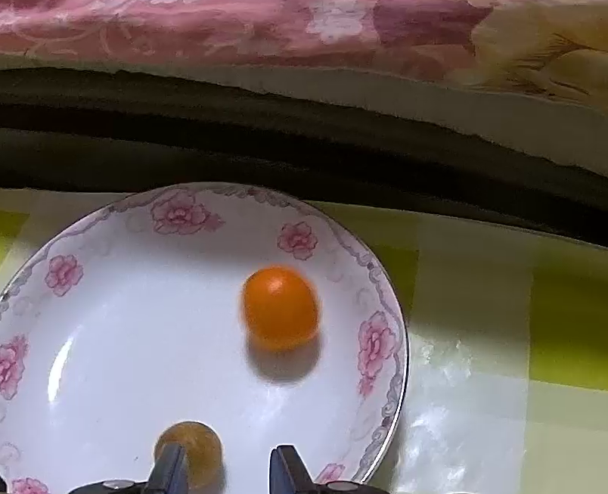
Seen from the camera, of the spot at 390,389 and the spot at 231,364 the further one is the spot at 231,364.
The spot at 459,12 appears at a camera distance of eighteen centimetres.
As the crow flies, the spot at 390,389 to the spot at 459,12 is thirteen centimetres.
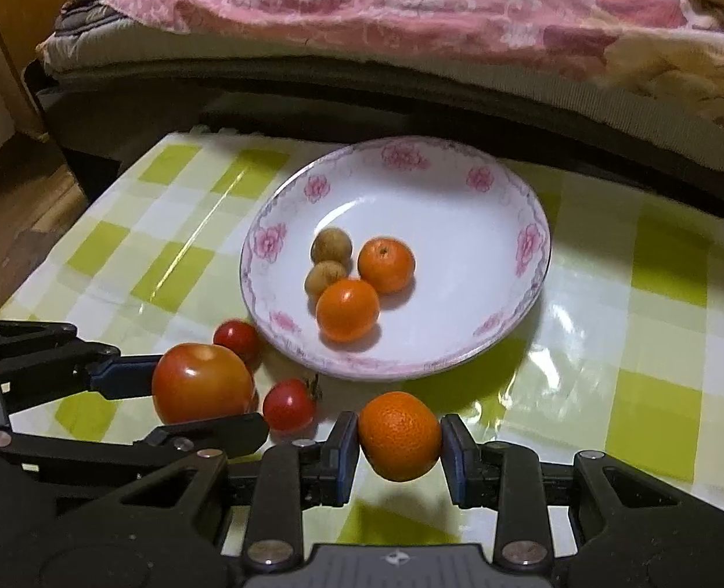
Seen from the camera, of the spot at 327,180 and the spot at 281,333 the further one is the spot at 327,180.
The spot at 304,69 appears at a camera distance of thirty-three centimetres.
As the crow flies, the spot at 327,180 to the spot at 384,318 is eleven centimetres.
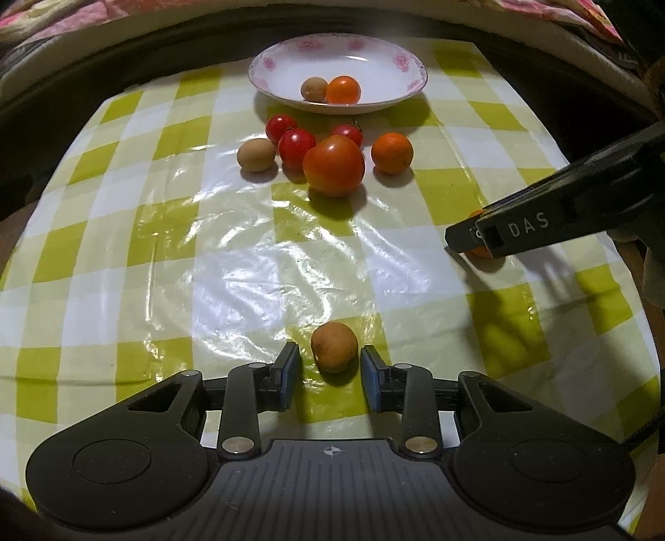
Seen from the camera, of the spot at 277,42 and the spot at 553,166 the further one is the spot at 277,42.
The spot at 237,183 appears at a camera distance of twenty-two centimetres.
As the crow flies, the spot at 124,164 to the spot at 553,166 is forty-two centimetres.
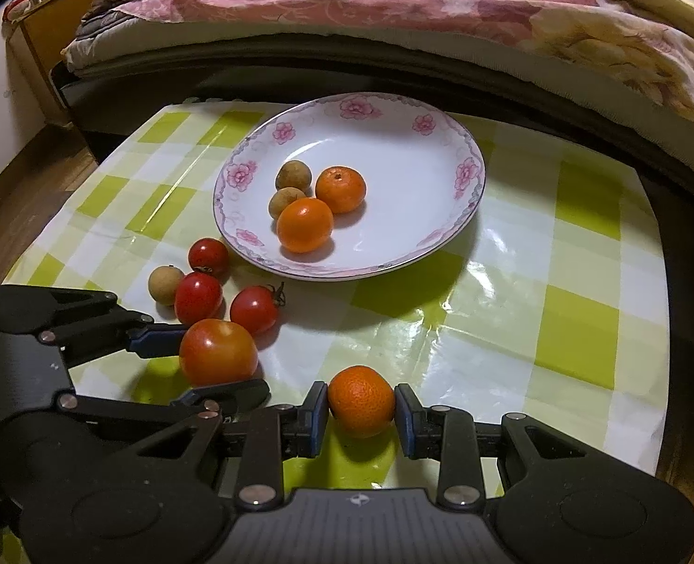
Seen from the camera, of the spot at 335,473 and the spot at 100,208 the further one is the spot at 100,208.
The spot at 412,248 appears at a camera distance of nineteen centimetres.
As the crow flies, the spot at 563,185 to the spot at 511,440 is twenty-two centimetres.
